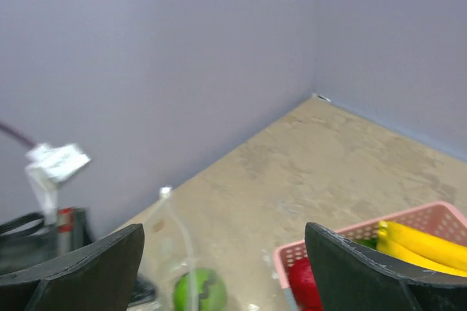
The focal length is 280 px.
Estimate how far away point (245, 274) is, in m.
0.52
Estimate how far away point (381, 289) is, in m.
0.07
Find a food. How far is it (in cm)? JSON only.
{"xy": [446, 253], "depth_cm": 39.0}
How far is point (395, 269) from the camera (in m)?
0.08
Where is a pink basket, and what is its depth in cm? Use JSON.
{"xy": [435, 217], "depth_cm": 46.0}
